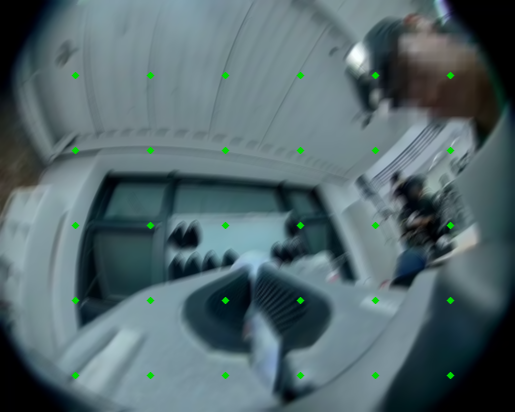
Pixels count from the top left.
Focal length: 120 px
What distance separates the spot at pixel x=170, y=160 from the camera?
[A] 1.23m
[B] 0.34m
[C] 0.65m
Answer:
A
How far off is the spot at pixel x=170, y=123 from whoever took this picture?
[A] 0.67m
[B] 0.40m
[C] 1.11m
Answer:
C
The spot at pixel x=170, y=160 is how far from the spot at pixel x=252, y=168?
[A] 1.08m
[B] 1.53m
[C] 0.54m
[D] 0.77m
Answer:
A
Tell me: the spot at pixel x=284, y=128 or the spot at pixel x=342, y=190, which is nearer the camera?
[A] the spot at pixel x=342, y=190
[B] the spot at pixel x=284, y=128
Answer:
B
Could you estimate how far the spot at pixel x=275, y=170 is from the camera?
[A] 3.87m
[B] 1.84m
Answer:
B
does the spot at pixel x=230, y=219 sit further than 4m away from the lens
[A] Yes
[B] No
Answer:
B
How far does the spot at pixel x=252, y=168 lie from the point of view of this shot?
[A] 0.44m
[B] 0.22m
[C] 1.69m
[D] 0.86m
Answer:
C
